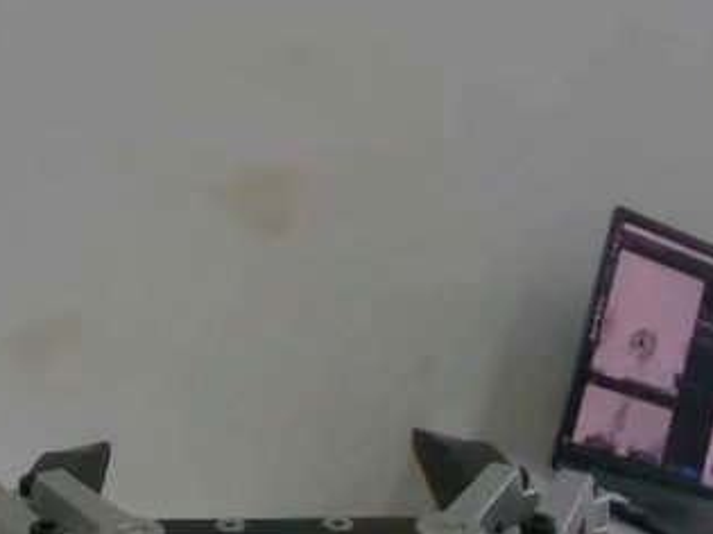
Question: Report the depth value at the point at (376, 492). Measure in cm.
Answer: 77.0 centimeters

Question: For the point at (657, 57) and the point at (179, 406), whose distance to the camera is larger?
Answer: the point at (657, 57)

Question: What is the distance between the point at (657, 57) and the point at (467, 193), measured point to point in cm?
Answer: 26.6 centimeters

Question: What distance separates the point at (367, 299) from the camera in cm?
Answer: 74.8 centimeters

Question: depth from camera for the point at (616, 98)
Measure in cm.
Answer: 84.2 centimeters

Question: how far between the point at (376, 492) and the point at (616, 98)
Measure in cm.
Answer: 48.3 centimeters

